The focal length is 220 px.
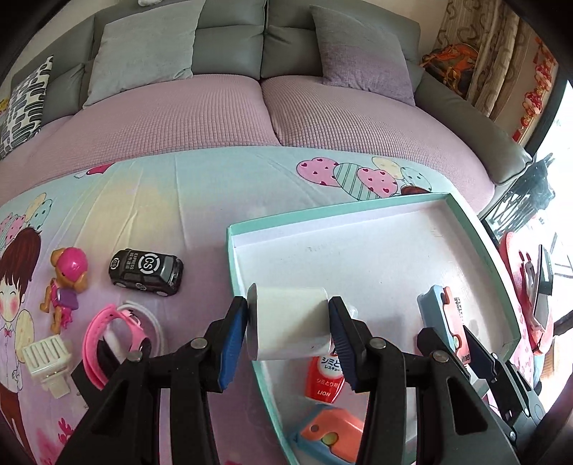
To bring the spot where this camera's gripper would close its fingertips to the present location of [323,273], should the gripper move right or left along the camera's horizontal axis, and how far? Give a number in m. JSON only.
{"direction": "right", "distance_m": 0.032}

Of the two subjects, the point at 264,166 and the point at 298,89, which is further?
the point at 298,89

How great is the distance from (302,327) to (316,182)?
0.614 ft

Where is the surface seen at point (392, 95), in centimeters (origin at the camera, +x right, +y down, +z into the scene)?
(38.6, -54.6, 58.8)

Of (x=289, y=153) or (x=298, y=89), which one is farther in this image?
(x=298, y=89)

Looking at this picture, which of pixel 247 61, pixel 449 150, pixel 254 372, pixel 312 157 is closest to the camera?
pixel 254 372

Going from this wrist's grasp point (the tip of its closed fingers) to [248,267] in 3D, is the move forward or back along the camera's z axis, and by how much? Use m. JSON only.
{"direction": "forward", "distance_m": 0.048}

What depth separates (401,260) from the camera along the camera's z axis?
201 millimetres

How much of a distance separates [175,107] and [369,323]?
49.8 centimetres

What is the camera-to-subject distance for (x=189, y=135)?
0.994ft

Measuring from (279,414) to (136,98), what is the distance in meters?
0.671

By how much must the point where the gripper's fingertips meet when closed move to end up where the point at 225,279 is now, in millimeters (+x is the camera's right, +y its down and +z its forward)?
(-49, -7, 43)

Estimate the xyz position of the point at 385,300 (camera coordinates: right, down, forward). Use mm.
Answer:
(89, 48, 177)

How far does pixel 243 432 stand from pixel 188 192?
23.0 centimetres

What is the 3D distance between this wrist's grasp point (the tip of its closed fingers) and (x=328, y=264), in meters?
0.073

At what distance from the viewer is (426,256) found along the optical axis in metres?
0.208

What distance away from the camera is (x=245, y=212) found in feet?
0.698

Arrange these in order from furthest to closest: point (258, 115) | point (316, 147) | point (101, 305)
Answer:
point (258, 115), point (316, 147), point (101, 305)

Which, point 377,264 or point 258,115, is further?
point 258,115

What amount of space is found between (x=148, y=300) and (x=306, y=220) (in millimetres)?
153

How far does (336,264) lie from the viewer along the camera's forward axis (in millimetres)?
190

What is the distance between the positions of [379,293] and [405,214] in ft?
0.380

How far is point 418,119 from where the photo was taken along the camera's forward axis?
0.517m

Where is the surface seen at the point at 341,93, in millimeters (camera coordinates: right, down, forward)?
(156, -429, 492)

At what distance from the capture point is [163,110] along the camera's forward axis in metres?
0.338

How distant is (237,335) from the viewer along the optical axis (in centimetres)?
9.4

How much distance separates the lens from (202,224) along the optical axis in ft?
0.651
